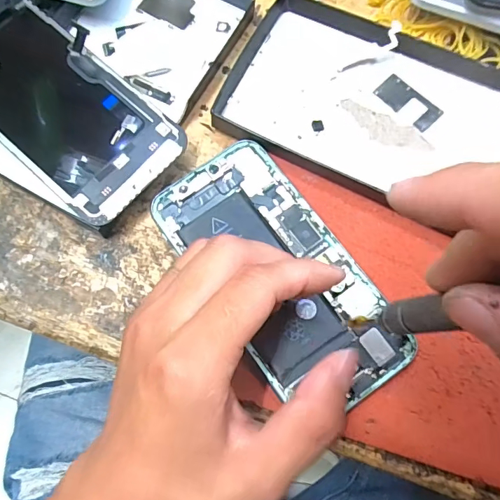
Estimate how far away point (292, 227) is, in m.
0.24
